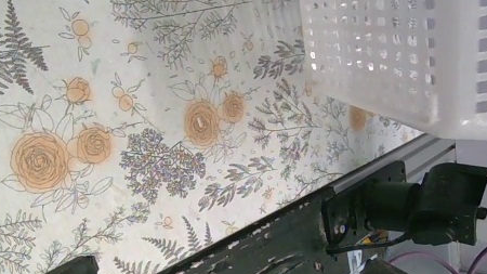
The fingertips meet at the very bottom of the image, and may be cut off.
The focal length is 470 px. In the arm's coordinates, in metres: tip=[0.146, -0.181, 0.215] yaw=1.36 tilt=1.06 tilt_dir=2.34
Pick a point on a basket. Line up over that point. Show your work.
Basket: pixel (481, 37)
Spot straight below the gripper: (3, 218)
Gap right in the image ≈ 0.145 m
Gap up in the image ≈ 0.096 m
Image right, in the arm's axes = (cos(yaw), sin(yaw)) = (cos(1.36), sin(1.36)) = (0.209, 0.978)
Image up, in the arm's axes = (-sin(yaw), cos(yaw)) = (-0.978, 0.209)
Move = gap right · image right + gap up · image up = 0.145 · (0.209, 0.978) + 0.096 · (-0.978, 0.209) = (-0.064, 0.162) m
Target = tip + move = (0.146, -0.181) + (-0.064, 0.162) = (0.082, -0.019) m
Length of the move = √((-0.064)² + 0.162²) = 0.174 m
Lined up to begin with (within 0.02 m)? 0.174 ≥ 0.02, so no
